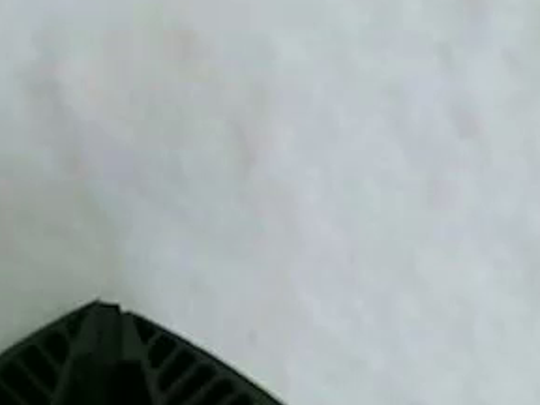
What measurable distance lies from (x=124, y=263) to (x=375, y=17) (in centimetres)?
4.9

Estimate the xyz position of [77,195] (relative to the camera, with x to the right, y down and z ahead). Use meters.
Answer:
(-0.028, -0.001, 0.119)

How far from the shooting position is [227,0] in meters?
0.117

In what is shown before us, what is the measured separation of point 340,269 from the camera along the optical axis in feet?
0.408

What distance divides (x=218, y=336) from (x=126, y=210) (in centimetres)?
2.3

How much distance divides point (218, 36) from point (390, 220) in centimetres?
3.6

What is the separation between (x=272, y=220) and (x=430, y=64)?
0.030 m

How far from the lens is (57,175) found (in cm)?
11.9

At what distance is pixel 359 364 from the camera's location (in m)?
0.127

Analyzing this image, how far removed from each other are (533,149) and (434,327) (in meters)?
0.029

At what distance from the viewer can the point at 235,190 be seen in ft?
0.397

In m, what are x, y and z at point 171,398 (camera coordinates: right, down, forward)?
(-0.012, 0.024, 0.105)

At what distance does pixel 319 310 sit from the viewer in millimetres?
125

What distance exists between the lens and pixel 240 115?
4.71 inches

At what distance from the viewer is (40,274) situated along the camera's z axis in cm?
12.1

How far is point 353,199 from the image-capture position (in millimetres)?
123

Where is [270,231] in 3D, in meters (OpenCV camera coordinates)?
(0.000, 0.004, 0.122)

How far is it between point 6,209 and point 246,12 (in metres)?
0.044
